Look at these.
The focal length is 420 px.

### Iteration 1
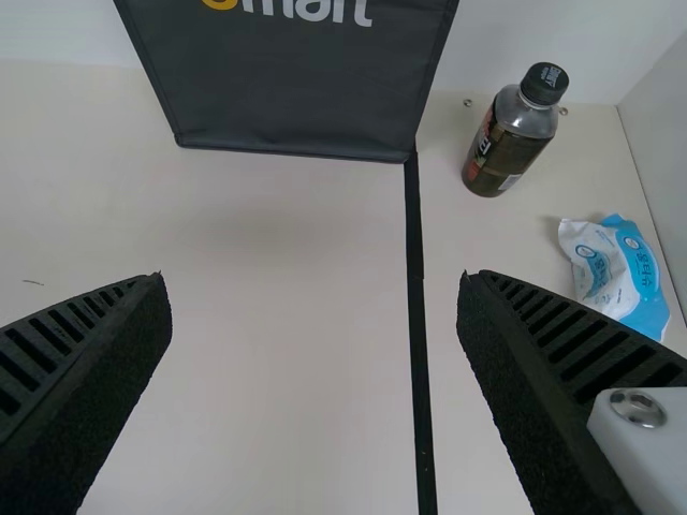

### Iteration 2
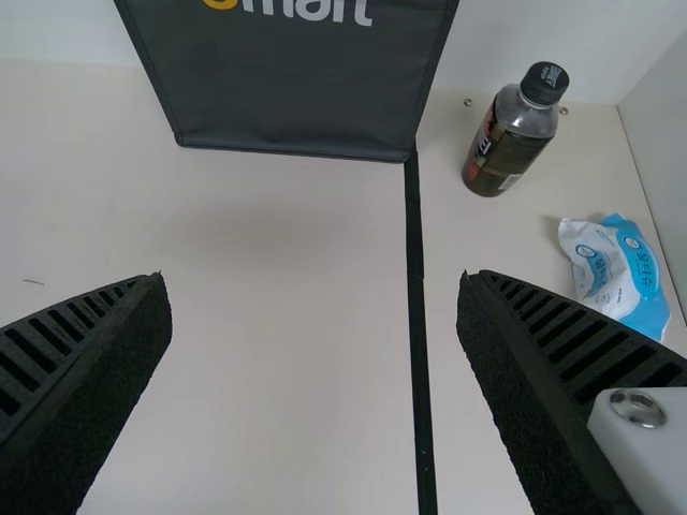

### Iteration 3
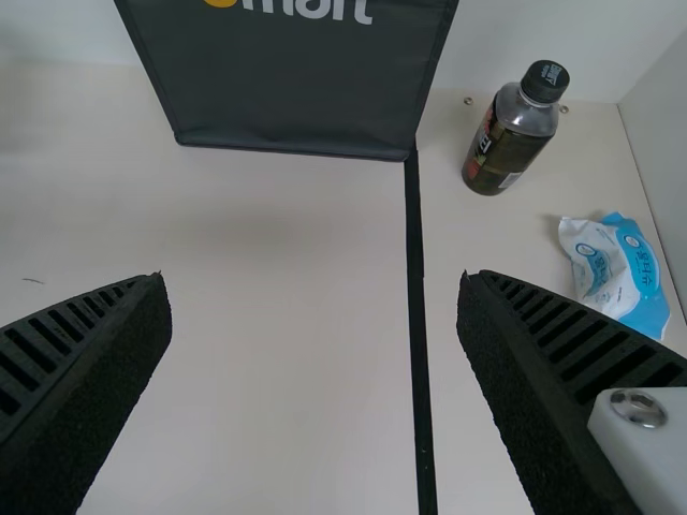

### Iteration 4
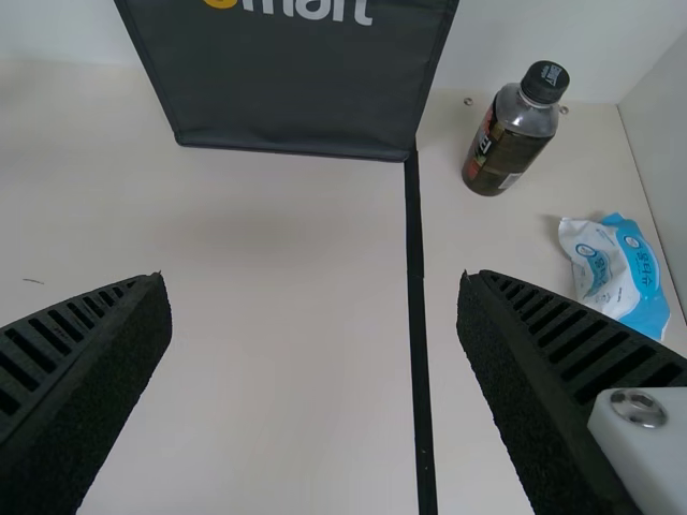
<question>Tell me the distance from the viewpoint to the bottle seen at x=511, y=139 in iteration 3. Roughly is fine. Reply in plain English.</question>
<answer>430 millimeters or so.</answer>

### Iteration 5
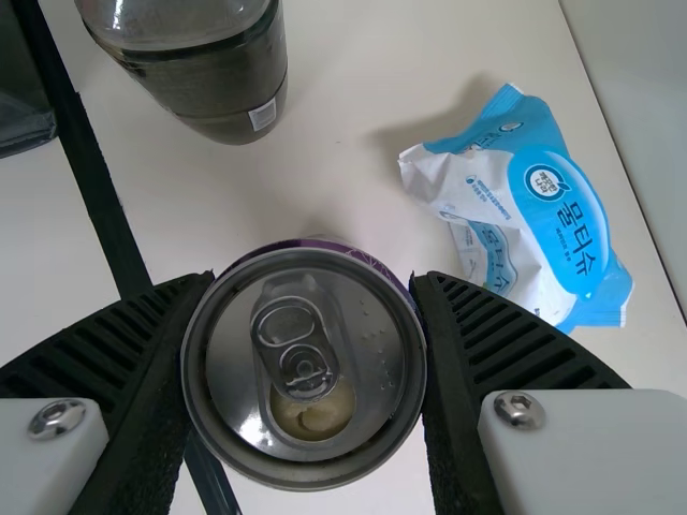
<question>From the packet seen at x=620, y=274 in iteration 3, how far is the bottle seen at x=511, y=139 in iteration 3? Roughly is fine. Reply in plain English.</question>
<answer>approx 175 millimeters</answer>
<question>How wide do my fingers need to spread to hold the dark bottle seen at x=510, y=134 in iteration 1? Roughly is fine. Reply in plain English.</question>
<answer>About 69 millimeters.</answer>
